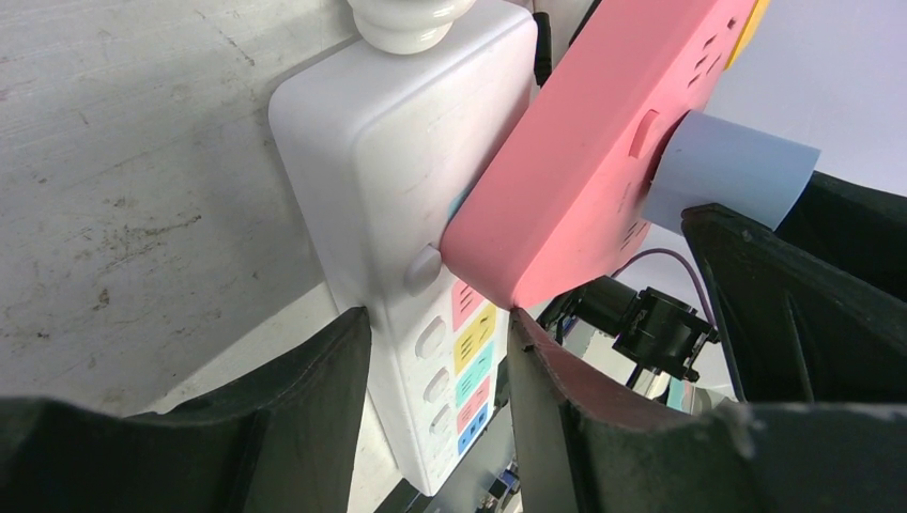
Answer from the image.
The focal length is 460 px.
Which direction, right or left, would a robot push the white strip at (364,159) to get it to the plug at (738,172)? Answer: Right
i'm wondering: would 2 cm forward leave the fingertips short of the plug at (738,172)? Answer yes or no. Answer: Yes
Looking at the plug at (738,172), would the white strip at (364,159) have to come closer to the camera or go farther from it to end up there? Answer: Farther
